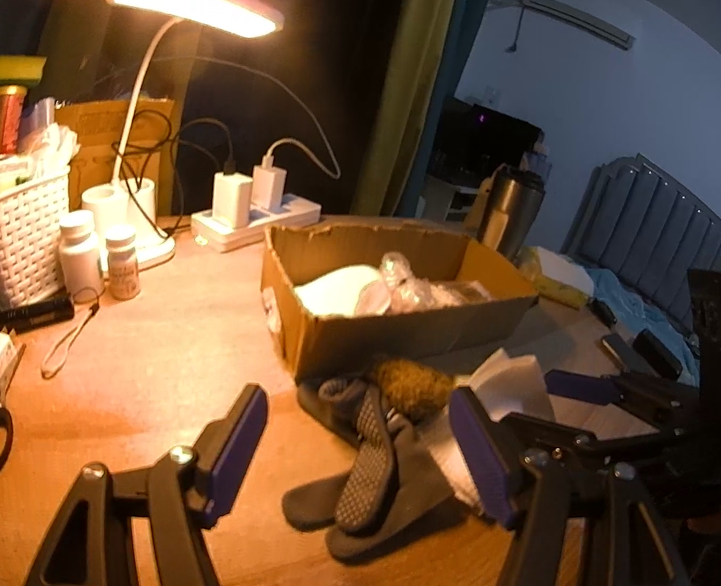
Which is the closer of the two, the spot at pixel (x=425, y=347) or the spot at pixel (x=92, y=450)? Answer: The spot at pixel (x=92, y=450).
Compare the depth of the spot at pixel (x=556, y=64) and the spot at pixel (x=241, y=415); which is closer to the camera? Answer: The spot at pixel (x=241, y=415).
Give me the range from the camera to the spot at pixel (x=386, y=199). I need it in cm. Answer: 108.2 cm.
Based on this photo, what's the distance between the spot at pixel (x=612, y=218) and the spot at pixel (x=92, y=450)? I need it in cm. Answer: 235.1 cm.
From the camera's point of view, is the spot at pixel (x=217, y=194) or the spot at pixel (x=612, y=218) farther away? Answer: The spot at pixel (x=612, y=218).
